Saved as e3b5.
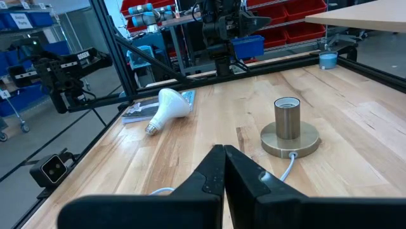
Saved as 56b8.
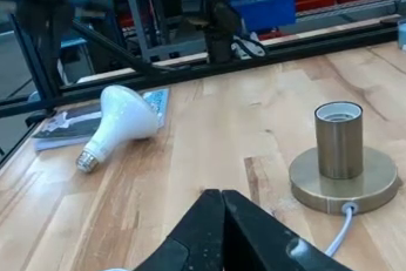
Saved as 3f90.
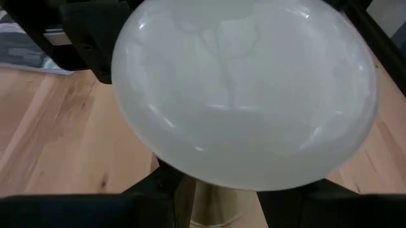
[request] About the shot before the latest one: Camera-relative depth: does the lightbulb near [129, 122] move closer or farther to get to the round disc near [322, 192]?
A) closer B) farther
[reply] A)
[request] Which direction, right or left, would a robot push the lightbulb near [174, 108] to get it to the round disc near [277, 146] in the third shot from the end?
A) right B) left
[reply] A)
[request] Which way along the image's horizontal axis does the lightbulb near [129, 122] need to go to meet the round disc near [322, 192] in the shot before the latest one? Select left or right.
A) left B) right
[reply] B)
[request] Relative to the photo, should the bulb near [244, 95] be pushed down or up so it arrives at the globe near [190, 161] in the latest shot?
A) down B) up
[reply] A)
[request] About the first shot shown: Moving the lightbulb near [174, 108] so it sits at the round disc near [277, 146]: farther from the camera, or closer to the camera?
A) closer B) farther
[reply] A)
